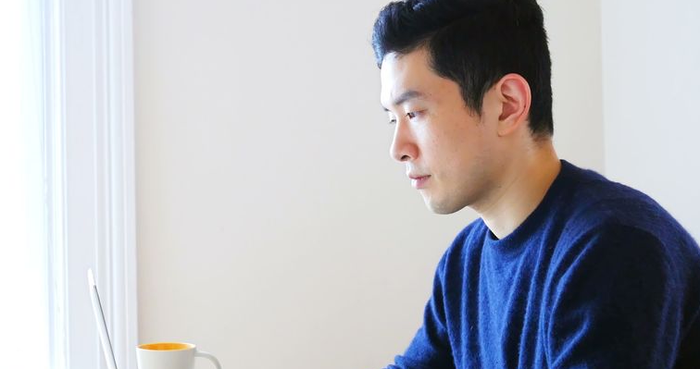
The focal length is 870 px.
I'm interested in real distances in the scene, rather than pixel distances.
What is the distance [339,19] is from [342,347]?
0.80 m

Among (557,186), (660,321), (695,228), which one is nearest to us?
(660,321)

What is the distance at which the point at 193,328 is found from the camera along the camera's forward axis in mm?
2035

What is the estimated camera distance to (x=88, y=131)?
1.96 metres

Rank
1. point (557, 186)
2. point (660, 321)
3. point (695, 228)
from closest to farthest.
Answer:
point (660, 321) → point (557, 186) → point (695, 228)

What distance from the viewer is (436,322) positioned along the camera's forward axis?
4.32ft

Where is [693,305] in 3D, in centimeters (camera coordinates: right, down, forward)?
(38, 13, 97)

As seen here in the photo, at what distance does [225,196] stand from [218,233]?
0.29 ft

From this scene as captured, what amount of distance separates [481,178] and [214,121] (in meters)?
1.05

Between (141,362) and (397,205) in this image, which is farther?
(397,205)

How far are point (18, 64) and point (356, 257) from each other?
93cm

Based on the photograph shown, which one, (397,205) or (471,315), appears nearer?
(471,315)

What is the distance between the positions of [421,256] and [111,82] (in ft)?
2.80

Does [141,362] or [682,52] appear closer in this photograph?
[141,362]

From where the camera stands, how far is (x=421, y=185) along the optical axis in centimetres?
116

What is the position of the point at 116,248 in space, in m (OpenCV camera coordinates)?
(-0.53, 0.15, 1.96)

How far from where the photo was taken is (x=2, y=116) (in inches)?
80.4

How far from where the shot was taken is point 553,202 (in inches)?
42.9

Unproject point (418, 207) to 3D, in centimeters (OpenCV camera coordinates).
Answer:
(17, 6, 216)

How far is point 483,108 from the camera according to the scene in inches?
44.4

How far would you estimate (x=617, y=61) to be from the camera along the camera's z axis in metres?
2.23

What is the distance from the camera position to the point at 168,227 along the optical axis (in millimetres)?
2028

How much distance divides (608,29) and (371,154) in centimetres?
70
